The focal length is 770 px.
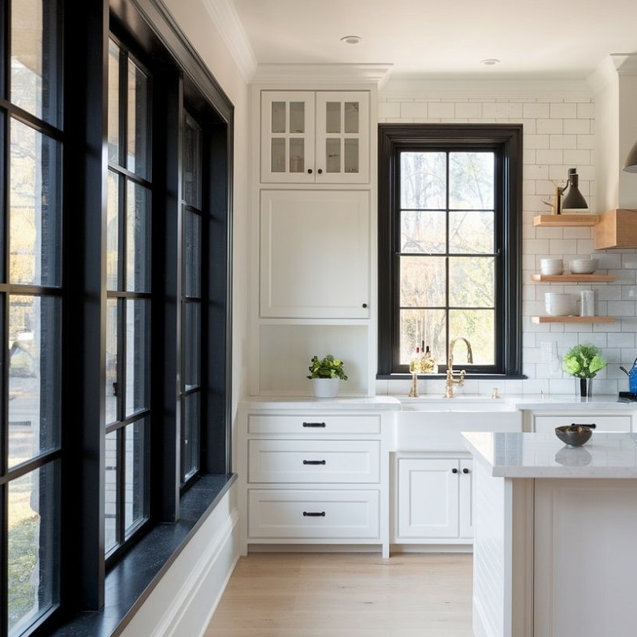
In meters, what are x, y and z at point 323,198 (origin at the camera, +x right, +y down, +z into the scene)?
(0.03, -0.74, 4.71)

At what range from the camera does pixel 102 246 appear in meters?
2.11

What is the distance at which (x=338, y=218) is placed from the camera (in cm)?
470

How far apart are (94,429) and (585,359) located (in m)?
3.40

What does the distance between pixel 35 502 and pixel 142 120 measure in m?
1.56

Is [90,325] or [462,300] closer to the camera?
[90,325]

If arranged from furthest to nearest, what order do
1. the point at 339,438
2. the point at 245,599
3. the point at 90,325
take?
the point at 339,438
the point at 245,599
the point at 90,325

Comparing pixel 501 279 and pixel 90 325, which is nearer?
pixel 90 325

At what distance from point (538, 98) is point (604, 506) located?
122 inches

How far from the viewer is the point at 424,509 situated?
4.44m

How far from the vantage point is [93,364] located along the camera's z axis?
210 centimetres

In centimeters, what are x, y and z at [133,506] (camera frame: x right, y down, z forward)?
(-68, 69, 283)

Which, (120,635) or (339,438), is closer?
(120,635)

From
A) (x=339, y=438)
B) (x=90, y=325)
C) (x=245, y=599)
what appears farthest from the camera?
(x=339, y=438)

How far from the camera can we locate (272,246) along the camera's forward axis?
472cm

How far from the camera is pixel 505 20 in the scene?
391 centimetres

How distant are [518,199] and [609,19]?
1325 mm

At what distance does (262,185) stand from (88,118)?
2627 mm

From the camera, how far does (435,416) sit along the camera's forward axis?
4384mm

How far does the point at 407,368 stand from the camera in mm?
5039

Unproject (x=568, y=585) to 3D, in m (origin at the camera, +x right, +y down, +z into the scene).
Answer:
(0.90, 0.96, 2.70)

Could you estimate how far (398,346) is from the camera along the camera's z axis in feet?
16.6

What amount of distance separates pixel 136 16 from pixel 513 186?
3101 mm
